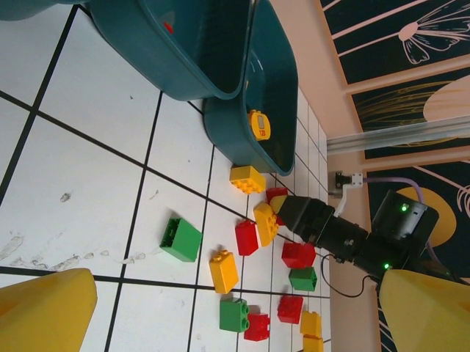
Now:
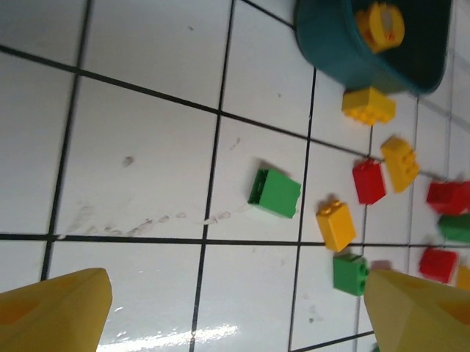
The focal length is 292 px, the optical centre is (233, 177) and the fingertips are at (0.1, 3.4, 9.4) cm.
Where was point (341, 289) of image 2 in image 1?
[225, 329]
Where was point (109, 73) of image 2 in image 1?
[61, 118]
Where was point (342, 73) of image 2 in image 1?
[232, 152]
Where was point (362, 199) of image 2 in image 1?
[241, 251]
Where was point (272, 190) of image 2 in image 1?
[182, 236]
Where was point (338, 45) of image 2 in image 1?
[234, 132]
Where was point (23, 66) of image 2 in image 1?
out of view
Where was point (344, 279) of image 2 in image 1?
[229, 319]
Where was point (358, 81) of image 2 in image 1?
[243, 159]
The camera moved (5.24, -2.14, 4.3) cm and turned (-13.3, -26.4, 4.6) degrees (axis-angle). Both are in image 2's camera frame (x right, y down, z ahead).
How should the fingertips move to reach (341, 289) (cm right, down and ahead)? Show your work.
Match in image 1: (225, 329)
Lens distortion: small
Corrected for the turn = (225, 329) rotated by (13.3, 26.4, -4.6) degrees = (373, 256)
Disparity in y = 256 - 289 = -33 px
Pixels from centre = 256 - 177 = 79 px
Depth = (focal length * move down - pixels from centre * move ahead) / disparity = (292 * (-2.14) - 79 * 4.3) / (-33) = (-624.88 - 339.7) / (-33) = -964.58 / (-33) = 29.2 cm
Right of the camera = (x - centre x) * depth / focal length = (341 - 233) * 29.2 / 292 = 10.8 cm
Down from the camera = (y - centre y) * depth / focal length = (289 - 177) * 29.2 / 292 = 11.2 cm
From the fingertips = (right, down, depth) - fingertips = (10.8, 11.2, 29.2) - (0.1, 3.4, 9.4) = (10.7, 7.8, 19.8) cm
Between the fingers? no
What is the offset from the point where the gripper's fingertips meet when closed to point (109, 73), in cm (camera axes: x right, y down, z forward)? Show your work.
Match in image 1: (61, 118)
Lens distortion: small
Corrected for the turn = (61, 118) rotated by (13.3, 26.4, -4.6) degrees = (201, 64)
Disparity in x = 201 - 109 = 92 px
Pixels from centre = 201 - 233 = -32 px
Depth = (focal length * move right - pixels from centre * move ahead) / disparity = (292 * 5.24 - (-32) * 4.3) / 92 = (1530.08 - (-137.6)) / 92 = 1667.68 / 92 = 18.1 cm
Right of the camera = (x - centre x) * depth / focal length = (109 - 233) * 18.1 / 292 = -7.7 cm
Down from the camera = (y - centre y) * depth / focal length = (73 - 177) * 18.1 / 292 = -6.4 cm
From the fingertips = (right, down, depth) - fingertips = (-7.7, -6.4, 18.1) - (0.1, 3.4, 9.4) = (-7.8, -9.8, 8.7) cm
Between the fingers? no
